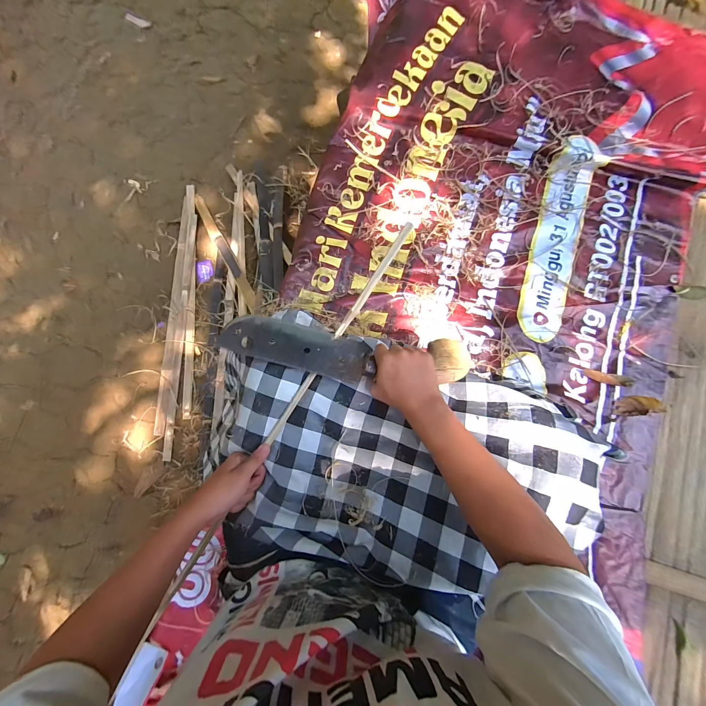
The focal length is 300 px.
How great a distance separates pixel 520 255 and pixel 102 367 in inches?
53.30

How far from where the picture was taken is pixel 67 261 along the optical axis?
1120mm

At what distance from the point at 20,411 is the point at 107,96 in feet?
4.12

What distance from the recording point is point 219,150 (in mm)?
1175

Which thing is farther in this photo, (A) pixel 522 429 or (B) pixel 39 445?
(B) pixel 39 445

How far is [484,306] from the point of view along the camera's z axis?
0.66 metres

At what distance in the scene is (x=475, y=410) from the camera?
463 mm

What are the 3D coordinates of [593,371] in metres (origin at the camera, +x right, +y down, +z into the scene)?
(0.500, 0.037, 0.620)

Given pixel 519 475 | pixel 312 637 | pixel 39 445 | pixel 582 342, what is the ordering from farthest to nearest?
pixel 39 445, pixel 582 342, pixel 519 475, pixel 312 637

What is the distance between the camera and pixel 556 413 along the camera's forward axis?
42.8cm

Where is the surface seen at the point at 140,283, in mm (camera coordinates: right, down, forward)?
(-810, -265, 1134)

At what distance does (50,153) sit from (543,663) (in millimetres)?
1894

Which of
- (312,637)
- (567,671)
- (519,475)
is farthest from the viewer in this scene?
(519,475)

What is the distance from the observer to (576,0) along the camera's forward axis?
29.89 inches

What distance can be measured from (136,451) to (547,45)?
1689mm

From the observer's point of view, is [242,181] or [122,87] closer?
[242,181]

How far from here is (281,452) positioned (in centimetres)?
43.7

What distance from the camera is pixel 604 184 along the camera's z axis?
0.73m

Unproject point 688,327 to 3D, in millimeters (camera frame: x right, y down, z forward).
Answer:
(745, -56, 661)

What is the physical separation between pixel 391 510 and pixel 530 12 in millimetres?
1205

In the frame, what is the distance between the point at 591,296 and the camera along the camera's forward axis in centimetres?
66.8

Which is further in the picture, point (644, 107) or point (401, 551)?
point (644, 107)

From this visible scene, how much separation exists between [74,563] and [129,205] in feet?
4.17
